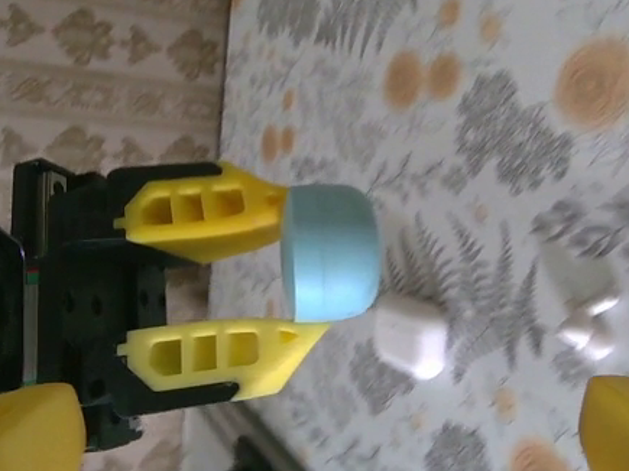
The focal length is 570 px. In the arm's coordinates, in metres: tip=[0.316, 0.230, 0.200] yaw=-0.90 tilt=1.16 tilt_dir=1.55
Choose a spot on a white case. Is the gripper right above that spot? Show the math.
White case: at (408, 337)
Where the gripper would land: right of the image
Offset right in the image: about -0.192 m
Offset up in the image: about -0.005 m
Image right, in the arm's axes = (cos(yaw), sin(yaw)) = (cos(-0.90), sin(-0.90)) = (0.622, -0.783)
Image up, in the arm's axes = (-sin(yaw), cos(yaw)) = (0.783, 0.622)
Move = offset right * image right + offset up * image up = -0.192 * (0.622, -0.783) + (-0.005) * (0.783, 0.622) = (-0.123, 0.147) m
New position = tip + move = (0.316, 0.230) + (-0.123, 0.147) = (0.193, 0.377) m
Length of the move = sqrt((-0.123)^2 + 0.147^2) = 0.192 m
Lined up (within 0.02 m)? 0.192 >= 0.02, so no
